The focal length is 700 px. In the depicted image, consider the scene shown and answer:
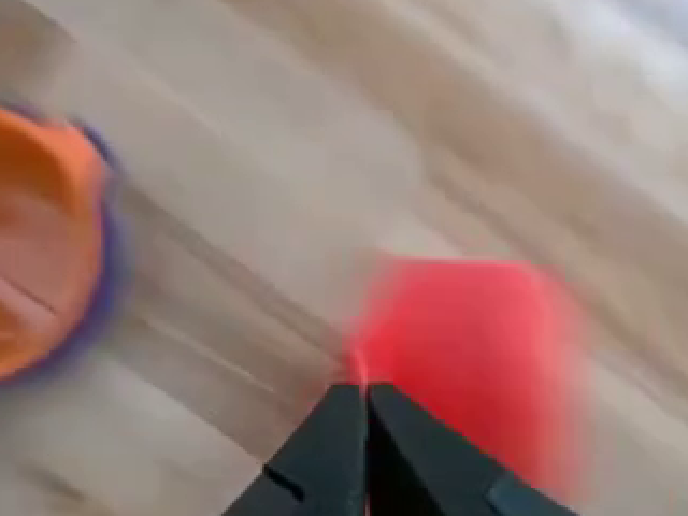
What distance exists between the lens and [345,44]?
27.6 centimetres

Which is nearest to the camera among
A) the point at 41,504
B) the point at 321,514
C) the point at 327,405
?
the point at 321,514

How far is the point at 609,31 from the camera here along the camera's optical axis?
290mm

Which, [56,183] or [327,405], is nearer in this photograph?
[327,405]

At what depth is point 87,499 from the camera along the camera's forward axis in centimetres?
23.5

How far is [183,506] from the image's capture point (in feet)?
0.783

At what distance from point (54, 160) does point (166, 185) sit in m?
0.050

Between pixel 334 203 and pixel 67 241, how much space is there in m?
0.098

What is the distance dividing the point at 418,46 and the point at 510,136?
50 mm

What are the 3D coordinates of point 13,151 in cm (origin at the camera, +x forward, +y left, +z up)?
(22.1, 10.7, 3.4)

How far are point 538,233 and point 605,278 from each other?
0.031 metres

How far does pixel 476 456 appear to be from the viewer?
0.255ft

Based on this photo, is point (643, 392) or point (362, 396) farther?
point (643, 392)

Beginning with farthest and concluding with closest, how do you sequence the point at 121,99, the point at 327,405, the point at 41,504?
the point at 121,99 > the point at 41,504 > the point at 327,405

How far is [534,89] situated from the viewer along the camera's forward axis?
282 mm

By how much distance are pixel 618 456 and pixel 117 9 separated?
0.253 metres

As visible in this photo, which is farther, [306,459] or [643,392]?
[643,392]

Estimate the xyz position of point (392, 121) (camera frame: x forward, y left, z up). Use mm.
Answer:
(273, -18, 52)

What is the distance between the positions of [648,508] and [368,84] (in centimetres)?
18.9

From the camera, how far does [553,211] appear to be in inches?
10.79

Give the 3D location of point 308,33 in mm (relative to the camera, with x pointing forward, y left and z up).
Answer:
(275, 14, 87)

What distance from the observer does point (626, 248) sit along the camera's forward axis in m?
0.275

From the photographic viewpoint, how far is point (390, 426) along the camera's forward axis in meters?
0.087
